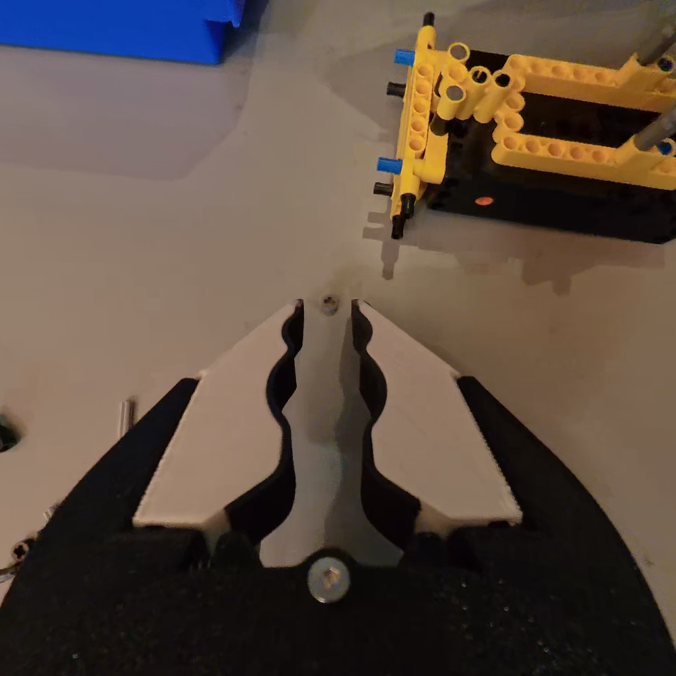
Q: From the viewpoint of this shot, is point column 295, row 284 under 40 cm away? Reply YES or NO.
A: YES
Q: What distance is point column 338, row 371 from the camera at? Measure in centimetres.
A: approx. 16 cm
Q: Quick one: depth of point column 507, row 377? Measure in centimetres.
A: approx. 16 cm
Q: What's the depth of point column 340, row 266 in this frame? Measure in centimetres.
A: approx. 17 cm
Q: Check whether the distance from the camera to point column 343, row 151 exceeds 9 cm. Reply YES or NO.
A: YES
